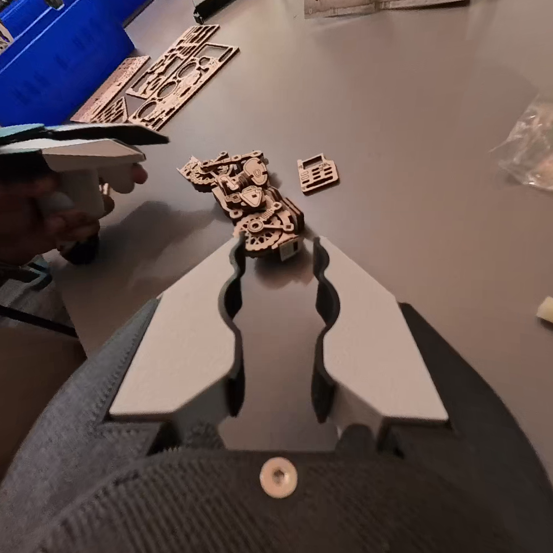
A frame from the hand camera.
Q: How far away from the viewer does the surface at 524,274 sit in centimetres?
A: 14.7
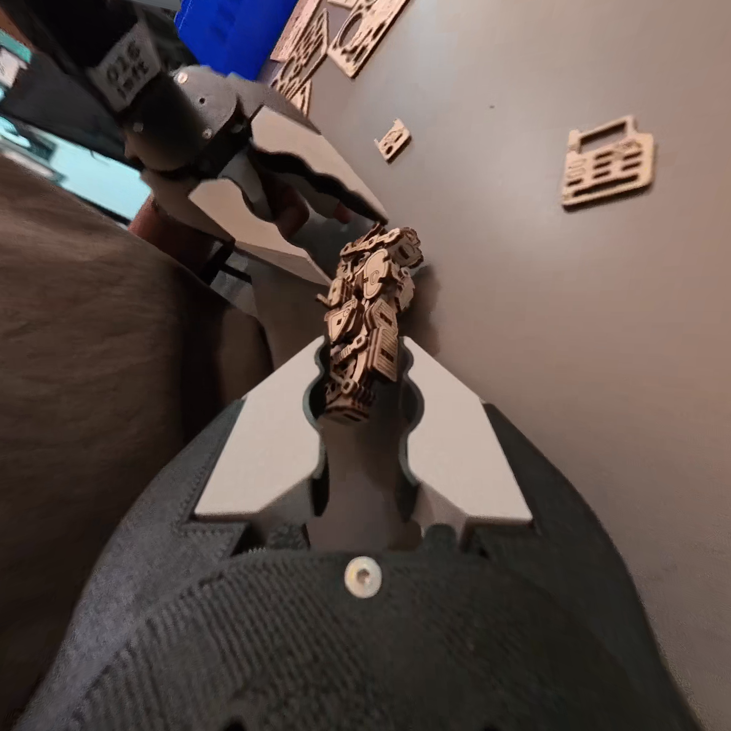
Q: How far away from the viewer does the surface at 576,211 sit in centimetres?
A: 13.0
